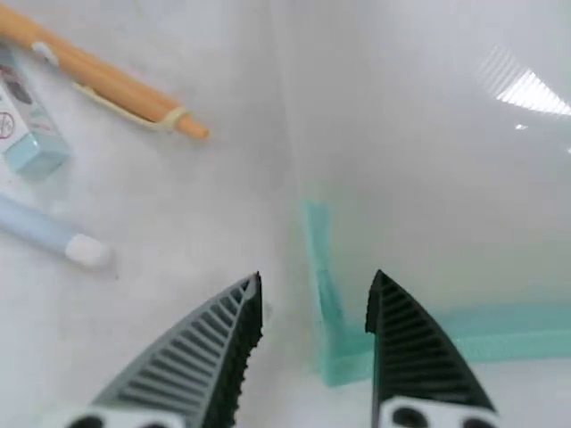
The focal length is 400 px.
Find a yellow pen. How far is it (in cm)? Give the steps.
Pixel: (99, 77)
Edges: (89, 96), (107, 63)
Size in pixels = √((107 - 89)² + (96 - 63)²) = 38 px
Actual size ≈ 1.5 cm
Distance from the camera = focal length × actual size / size in pixels = 400 × 1.5 / 38 = 15.8 cm
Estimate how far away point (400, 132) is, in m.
0.154
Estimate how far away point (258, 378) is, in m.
0.164
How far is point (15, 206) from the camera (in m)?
0.172
